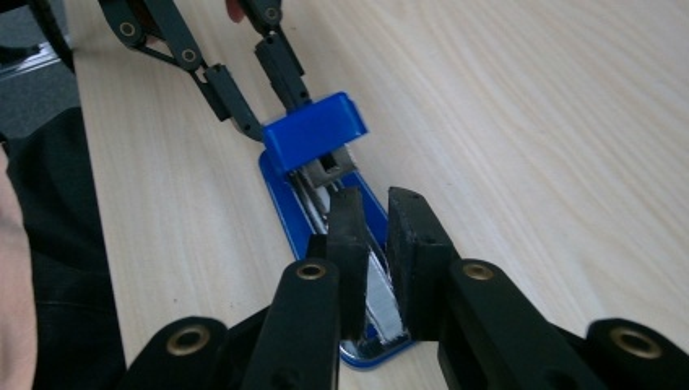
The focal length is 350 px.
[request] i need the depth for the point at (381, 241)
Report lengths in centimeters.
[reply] about 18.6 centimeters
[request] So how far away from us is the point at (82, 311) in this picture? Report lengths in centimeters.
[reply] about 21.4 centimeters
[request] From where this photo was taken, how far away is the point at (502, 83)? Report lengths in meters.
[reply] about 0.235 meters
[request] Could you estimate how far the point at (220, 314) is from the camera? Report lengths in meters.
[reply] about 0.189 meters
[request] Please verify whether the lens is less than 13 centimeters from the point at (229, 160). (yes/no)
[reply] no
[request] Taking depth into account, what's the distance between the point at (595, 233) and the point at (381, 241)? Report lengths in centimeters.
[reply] about 11.9 centimeters
